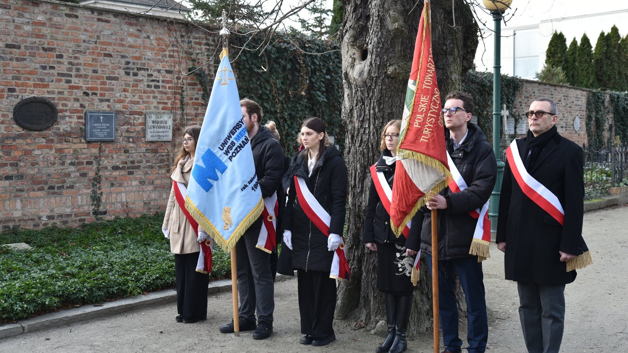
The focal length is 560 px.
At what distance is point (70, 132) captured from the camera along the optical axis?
28.4 feet

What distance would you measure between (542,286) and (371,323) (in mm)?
1655

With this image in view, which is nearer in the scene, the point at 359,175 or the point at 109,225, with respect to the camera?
the point at 359,175

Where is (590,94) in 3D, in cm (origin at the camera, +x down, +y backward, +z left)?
(-332, -2278, -1121)

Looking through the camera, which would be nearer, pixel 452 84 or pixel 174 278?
pixel 452 84

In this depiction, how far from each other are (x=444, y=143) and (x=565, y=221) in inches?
37.3

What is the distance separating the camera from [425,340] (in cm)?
471

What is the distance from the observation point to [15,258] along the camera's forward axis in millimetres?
6652

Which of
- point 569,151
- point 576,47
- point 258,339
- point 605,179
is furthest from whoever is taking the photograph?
point 576,47

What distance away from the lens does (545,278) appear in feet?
12.3

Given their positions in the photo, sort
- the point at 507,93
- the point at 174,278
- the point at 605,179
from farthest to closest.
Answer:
the point at 507,93, the point at 605,179, the point at 174,278

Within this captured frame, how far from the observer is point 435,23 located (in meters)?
4.98

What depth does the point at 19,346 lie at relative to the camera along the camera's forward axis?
4.62 meters

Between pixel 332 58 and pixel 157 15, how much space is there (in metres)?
3.79

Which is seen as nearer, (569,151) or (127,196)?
(569,151)

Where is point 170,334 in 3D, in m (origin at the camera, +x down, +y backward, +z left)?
(1.38, -4.92, 1.26)

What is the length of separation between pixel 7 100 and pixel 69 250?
100 inches

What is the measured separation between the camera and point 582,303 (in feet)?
18.7

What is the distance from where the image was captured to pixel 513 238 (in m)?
3.89

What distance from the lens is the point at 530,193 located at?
3.77 meters

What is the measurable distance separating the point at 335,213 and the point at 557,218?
1.67 m

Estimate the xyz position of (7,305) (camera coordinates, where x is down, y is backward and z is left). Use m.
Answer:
(1.13, -4.90, 2.68)

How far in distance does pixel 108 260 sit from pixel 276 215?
257 cm
